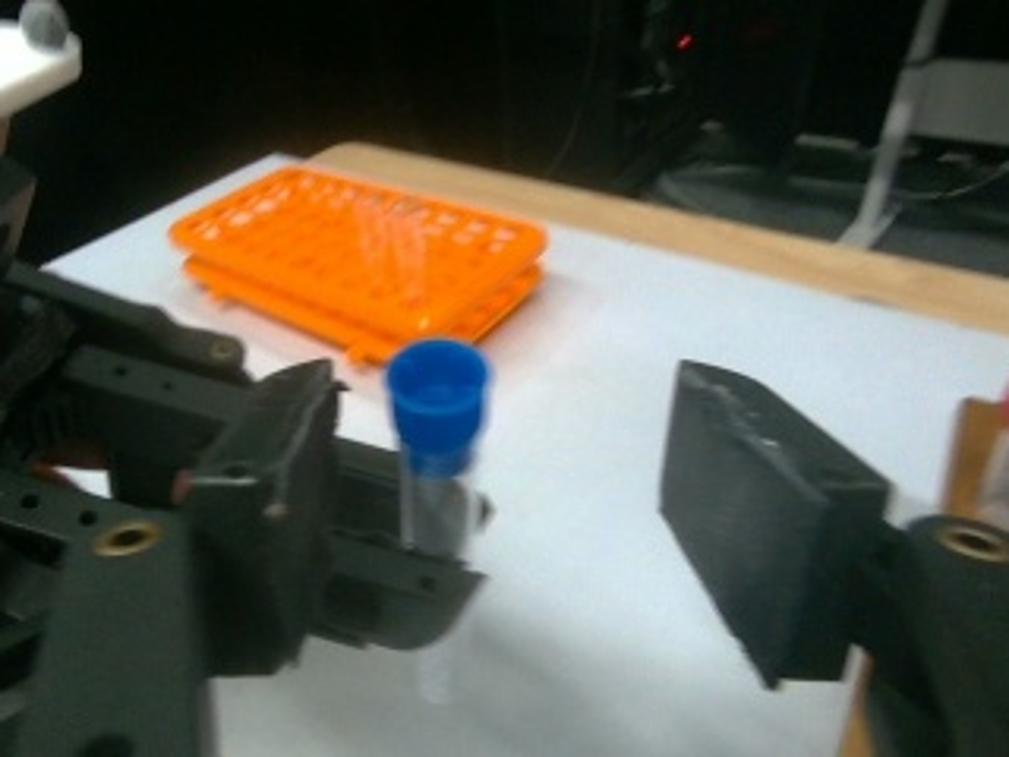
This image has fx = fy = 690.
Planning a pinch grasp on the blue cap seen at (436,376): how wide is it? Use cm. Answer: About 1.4 cm
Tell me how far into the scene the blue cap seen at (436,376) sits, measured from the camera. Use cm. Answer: About 10.6 cm
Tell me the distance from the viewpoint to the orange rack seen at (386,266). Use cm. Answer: About 36.3 cm
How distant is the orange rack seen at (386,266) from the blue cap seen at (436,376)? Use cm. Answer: About 26.5 cm
